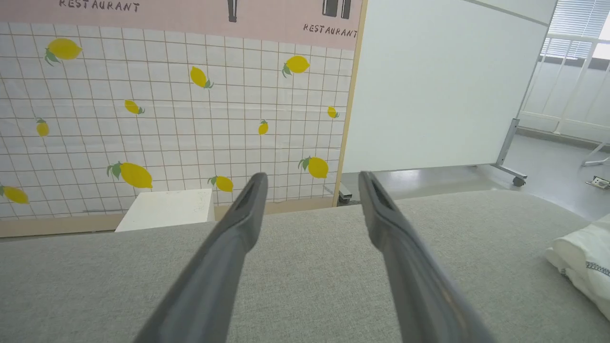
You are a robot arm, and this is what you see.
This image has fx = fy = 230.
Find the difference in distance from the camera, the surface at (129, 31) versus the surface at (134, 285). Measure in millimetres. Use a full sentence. Along the optical axis, the surface at (129, 31) lies beyond the surface at (134, 285) by 357 mm.
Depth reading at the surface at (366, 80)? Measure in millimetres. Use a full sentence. The distance between the lens and the surface at (366, 80) is 1002 mm.
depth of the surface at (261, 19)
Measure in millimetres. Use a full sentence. In camera coordinates, the surface at (261, 19) has a depth of 647 mm.
